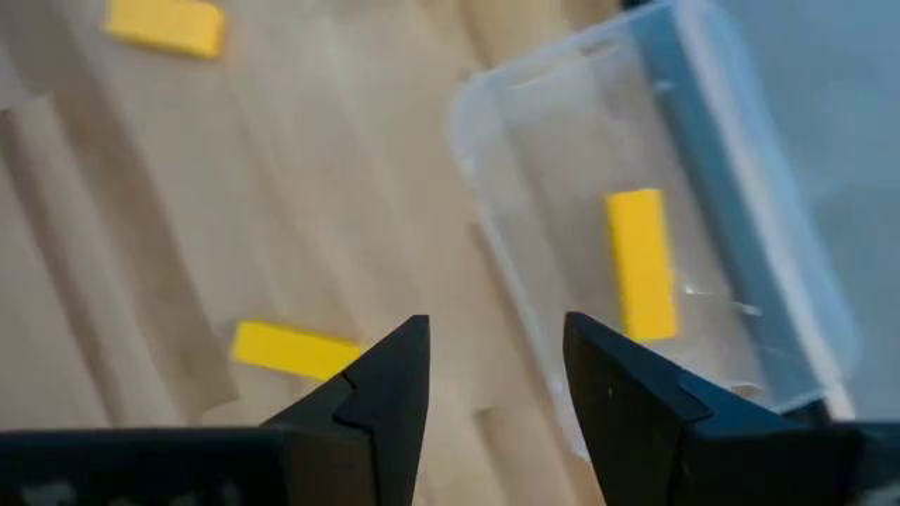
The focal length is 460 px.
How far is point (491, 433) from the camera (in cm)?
29.5
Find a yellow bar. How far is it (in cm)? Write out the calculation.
Pixel: (640, 263)
Endpoints: (632, 191), (655, 340)
Span in pixels = √((655 - 632)² + (340 - 191)²) = 151 px
Real span ≈ 9.0 cm
Depth = focal length × real span / span in pixels = 460 × 9.0 / 151 = 27.4 cm
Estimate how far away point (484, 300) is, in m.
0.294
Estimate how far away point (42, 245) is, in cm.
29.5
